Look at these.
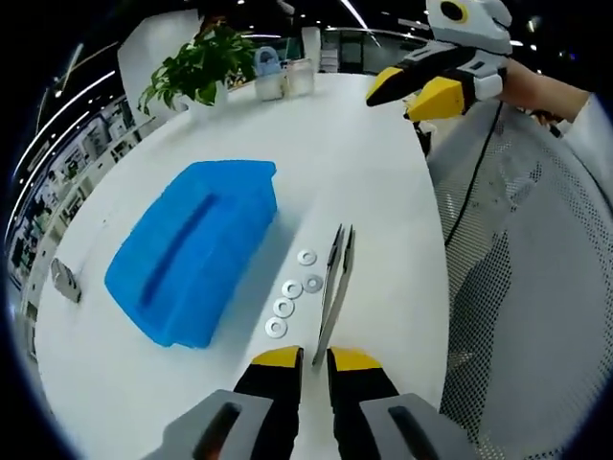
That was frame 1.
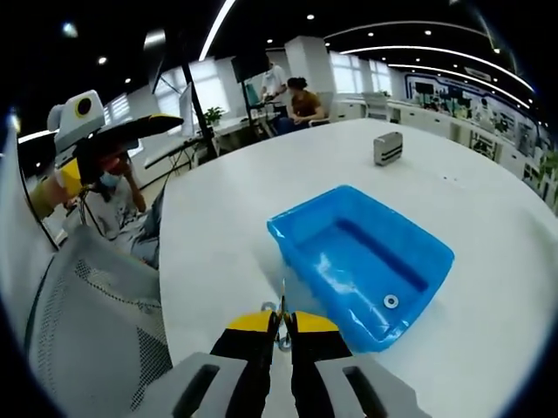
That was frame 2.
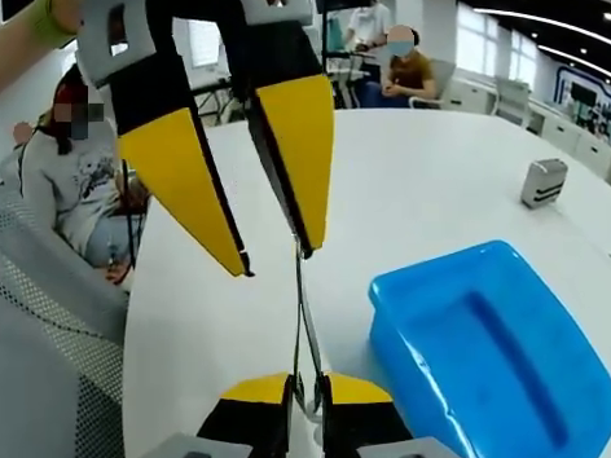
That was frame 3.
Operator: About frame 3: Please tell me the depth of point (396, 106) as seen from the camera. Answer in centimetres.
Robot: 166.0
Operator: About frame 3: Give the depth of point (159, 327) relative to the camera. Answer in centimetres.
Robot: 17.6
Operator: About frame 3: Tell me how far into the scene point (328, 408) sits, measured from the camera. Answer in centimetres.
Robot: 7.1
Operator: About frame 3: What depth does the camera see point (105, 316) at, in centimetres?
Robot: 17.3
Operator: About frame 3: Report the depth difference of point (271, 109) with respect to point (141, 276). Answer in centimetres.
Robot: -15.8
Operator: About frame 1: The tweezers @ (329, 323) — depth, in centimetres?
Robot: 13.5
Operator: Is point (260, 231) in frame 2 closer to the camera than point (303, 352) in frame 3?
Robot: no
